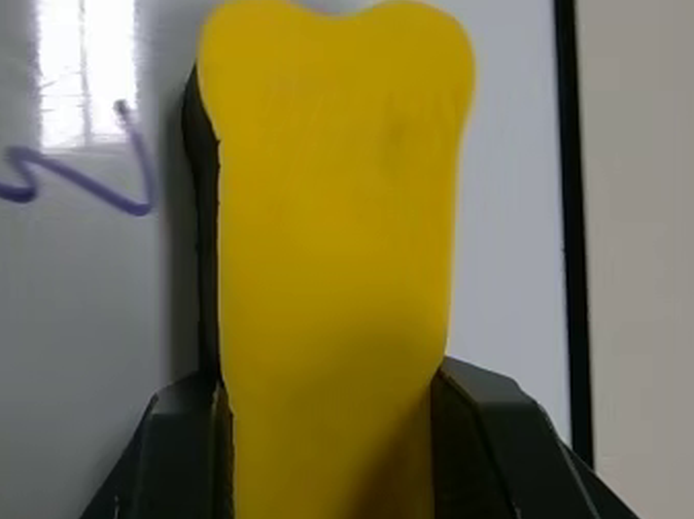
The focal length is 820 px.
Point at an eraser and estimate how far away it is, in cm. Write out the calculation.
Pixel: (330, 237)
Opposite edges: (213, 286), (452, 286)
Size in pixels = 452 - 213 = 239 px
Physical size ≈ 2.8 cm
Depth = focal length · physical size / size in pixels = 820 · 2.8 / 239 = 9.6 cm
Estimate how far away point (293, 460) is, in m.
0.092
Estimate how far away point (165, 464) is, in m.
0.074
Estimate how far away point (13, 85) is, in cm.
10.1
